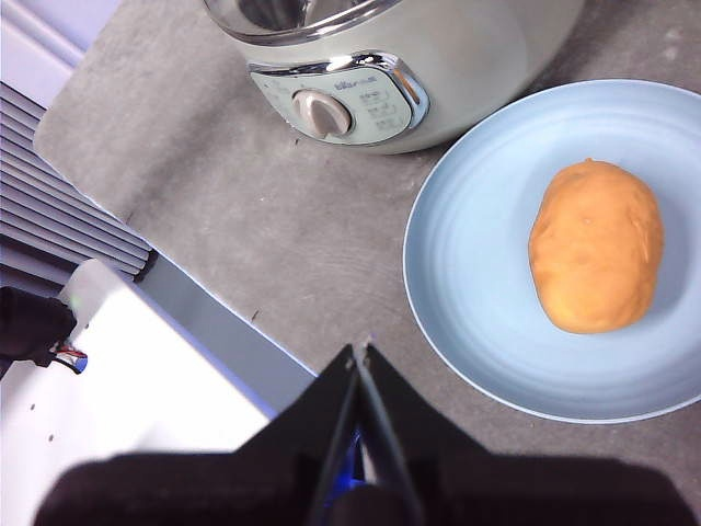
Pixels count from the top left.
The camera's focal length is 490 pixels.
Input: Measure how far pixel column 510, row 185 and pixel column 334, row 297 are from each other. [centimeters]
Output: 14.5 centimeters or so.
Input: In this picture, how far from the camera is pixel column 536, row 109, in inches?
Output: It's roughly 12.5 inches from the lens.
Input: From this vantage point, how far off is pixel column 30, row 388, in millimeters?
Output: I'd estimate 484 millimeters.
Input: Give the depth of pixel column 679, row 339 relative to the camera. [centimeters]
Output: It's about 24.9 centimeters away.
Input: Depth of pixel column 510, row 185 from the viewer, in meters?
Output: It's about 0.322 meters away.
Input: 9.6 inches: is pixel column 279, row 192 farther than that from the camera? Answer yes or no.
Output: Yes
